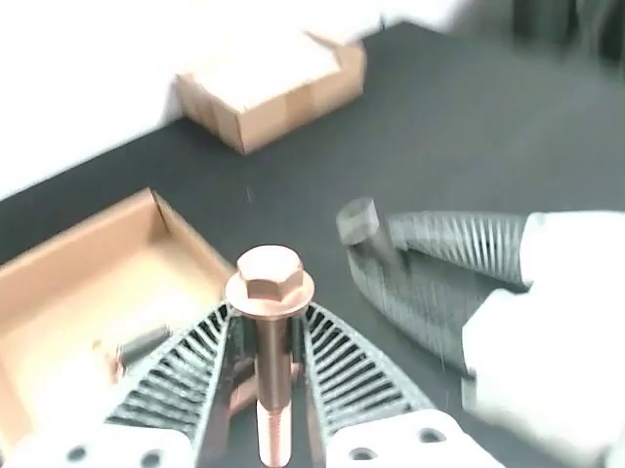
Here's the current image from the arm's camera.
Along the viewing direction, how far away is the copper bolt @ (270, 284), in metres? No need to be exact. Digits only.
0.11
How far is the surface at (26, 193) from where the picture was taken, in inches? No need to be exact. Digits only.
16
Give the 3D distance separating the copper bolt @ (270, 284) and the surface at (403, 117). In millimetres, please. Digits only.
446
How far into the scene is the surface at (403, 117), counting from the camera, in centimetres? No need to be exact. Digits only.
51
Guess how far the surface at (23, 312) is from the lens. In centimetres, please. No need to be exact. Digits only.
31
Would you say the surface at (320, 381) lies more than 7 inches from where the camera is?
no
